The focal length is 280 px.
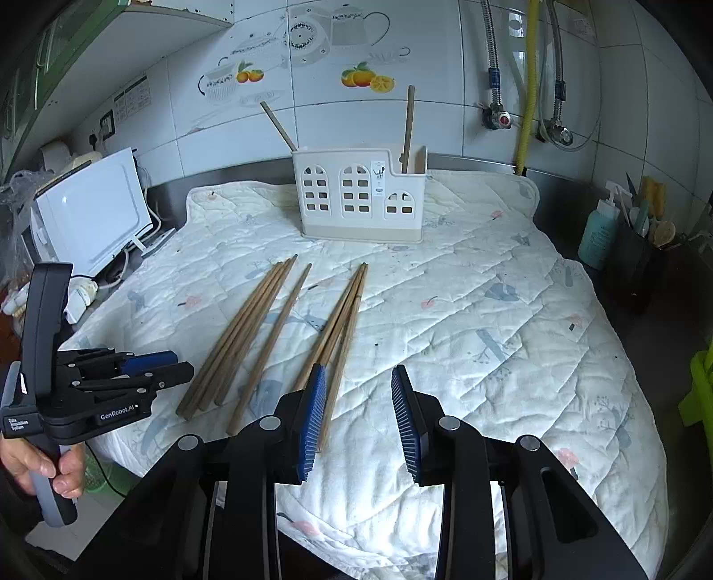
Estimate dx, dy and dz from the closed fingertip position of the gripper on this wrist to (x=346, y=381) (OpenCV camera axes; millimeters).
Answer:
(-9, 28, 91)

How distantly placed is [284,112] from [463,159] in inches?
14.49

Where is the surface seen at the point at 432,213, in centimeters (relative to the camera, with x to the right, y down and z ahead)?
(14.8, -17.3, 49.3)

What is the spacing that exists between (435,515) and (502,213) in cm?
52.5

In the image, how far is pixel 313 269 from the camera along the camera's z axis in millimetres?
356

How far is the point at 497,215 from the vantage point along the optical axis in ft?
1.552

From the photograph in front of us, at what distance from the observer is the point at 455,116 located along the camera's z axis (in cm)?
40.7

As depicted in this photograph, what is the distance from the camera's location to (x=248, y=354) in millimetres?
247

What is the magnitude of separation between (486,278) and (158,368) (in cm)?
36.5

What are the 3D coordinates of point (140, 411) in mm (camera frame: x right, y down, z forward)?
(-139, 70, 127)

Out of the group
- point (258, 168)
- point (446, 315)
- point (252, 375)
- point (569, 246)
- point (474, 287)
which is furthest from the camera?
point (258, 168)

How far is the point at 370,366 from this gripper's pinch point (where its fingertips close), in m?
0.103

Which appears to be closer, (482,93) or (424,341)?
(424,341)

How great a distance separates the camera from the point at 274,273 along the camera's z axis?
348 mm

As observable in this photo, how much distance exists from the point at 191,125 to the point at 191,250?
33.8 cm

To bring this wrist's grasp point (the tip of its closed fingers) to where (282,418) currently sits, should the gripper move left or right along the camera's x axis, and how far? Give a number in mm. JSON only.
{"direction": "left", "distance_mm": 25}

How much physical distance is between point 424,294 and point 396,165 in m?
0.186

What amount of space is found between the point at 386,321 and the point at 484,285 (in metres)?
0.136

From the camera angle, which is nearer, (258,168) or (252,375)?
(252,375)

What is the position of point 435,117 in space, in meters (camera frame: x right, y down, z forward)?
(0.151, -0.353, 0.418)

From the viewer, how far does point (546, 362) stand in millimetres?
210

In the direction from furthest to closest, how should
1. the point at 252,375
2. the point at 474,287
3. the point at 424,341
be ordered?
the point at 474,287 > the point at 424,341 > the point at 252,375

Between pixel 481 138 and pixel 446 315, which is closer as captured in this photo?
pixel 446 315

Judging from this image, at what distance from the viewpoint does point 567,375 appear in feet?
0.640

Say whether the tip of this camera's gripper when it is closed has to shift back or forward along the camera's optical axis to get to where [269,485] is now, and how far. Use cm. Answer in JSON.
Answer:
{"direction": "back", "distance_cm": 7.5}

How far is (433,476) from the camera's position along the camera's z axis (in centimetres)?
6.4

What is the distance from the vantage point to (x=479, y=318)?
0.265 m
